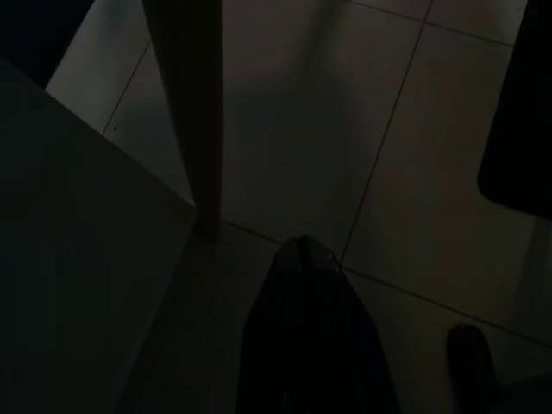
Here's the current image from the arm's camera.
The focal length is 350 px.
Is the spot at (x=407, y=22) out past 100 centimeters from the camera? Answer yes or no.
No.
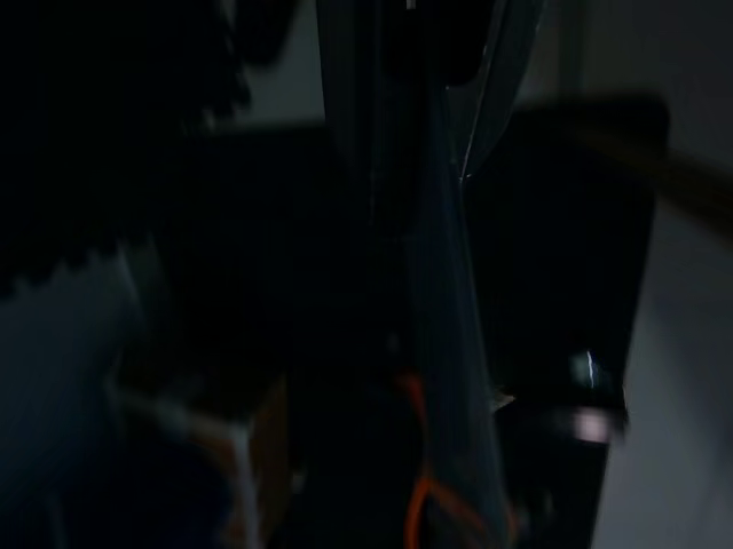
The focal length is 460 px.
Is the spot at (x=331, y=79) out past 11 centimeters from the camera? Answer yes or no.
No.
